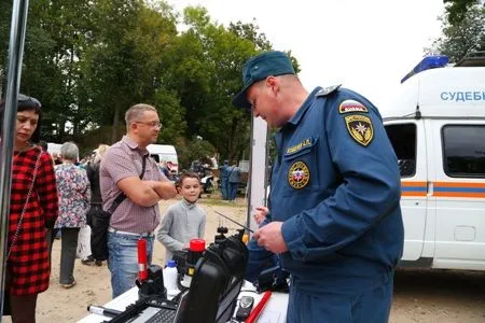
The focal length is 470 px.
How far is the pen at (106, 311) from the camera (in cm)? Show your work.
Edges: (87, 306), (120, 314)
Real size across the line of sight ~ 15.6 cm
Size in pixels = sqrt((120 - 87)**2 + (314 - 306)**2) = 34 px
Distance from the camera = focal length * real size / size in pixels = 470 * 15.6 / 34 = 215.6 cm
